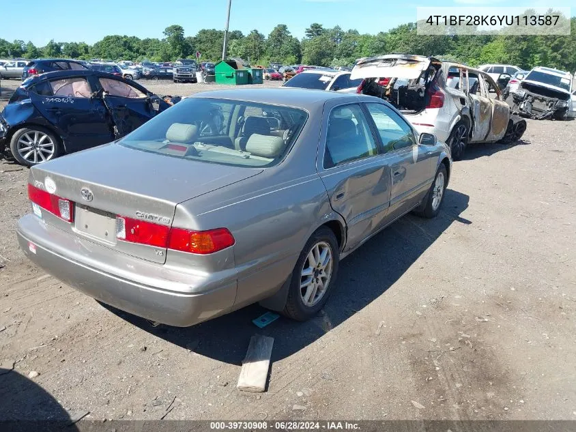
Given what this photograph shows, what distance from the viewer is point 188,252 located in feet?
8.21

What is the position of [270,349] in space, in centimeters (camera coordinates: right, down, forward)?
(-11, 88, 304)

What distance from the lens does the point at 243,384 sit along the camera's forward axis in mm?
2760

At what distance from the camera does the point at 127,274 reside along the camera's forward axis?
2612 millimetres

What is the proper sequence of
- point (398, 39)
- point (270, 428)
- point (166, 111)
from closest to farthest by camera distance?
1. point (270, 428)
2. point (166, 111)
3. point (398, 39)

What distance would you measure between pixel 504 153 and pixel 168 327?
983 centimetres

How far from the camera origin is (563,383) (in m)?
2.99

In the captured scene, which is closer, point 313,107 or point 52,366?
point 52,366

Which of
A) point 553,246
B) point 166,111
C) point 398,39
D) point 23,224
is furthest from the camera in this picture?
point 398,39

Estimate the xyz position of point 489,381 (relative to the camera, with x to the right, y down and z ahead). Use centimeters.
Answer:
(131, 107, 298)

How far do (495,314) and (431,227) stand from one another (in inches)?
80.9

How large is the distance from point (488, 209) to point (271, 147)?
14.8 ft

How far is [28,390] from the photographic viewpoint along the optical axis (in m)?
2.67

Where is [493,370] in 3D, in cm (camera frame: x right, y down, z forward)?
(137, 104, 309)

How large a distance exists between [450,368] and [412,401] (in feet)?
1.58

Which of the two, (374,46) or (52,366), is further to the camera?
(374,46)

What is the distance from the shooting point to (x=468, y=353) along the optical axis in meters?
3.27

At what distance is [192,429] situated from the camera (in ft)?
8.06

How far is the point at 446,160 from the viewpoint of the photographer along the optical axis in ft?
19.3

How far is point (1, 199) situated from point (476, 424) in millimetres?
5977

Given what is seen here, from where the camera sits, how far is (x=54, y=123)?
24.3 feet

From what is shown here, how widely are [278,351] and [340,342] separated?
0.47 metres

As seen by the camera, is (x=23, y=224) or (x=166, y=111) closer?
(x=23, y=224)
